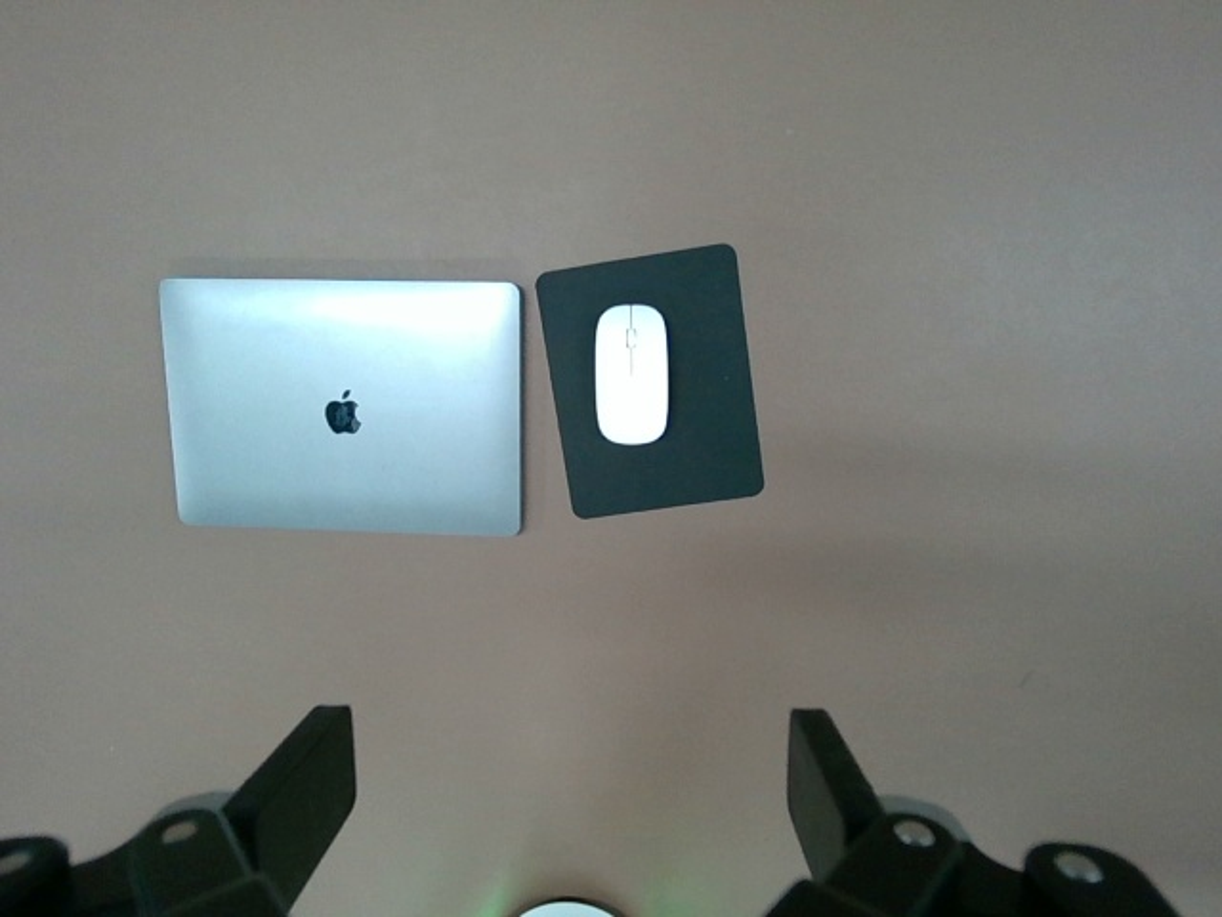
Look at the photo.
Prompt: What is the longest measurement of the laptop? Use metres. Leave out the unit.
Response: 0.306

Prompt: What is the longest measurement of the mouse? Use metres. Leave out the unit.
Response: 0.112

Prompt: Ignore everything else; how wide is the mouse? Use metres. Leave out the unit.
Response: 0.057

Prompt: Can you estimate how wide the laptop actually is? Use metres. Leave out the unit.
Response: 0.209

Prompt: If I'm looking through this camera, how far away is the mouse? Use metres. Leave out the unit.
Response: 0.591

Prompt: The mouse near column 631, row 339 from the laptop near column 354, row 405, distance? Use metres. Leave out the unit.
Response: 0.240

